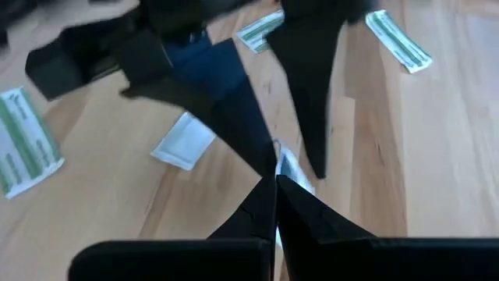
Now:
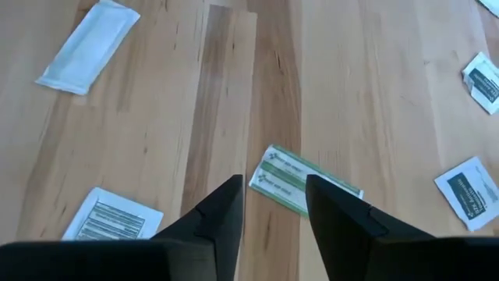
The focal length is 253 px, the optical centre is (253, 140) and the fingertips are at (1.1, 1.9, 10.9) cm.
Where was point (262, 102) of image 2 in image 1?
[362, 194]
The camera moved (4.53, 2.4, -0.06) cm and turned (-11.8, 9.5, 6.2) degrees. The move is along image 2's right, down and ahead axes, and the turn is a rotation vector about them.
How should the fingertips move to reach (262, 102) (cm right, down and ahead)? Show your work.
In image 1: (362, 194)
Lens distortion: small
Corrected for the turn = (362, 194) rotated by (11.8, -9.5, -6.2) degrees = (316, 131)
Parallax in x = 316 − 262 = 54 px
Pixels from centre = 316 − 253 = 63 px
Depth = (focal length × move right − pixels from centre × move ahead) / parallax = (253 × 4.53 − 63 × (-0.06)) / 54 = (1146.09 − (-3.78)) / 54 = 1149.87 / 54 = 21.3 cm
Right of the camera = (x − centre x) × depth / focal length = (262 − 253) × 21.3 / 253 = 0.8 cm
Down from the camera = (y − centre y) × depth / focal length = (102 − 140) × 21.3 / 253 = -3.2 cm
Offset = (right, down, depth) − fingertips = (0.8, -3.2, 21.3) − (1.1, 1.9, 10.9) = (-0.3, -5.1, 10.4) cm
If I closed now, would that point be between the fingertips? no
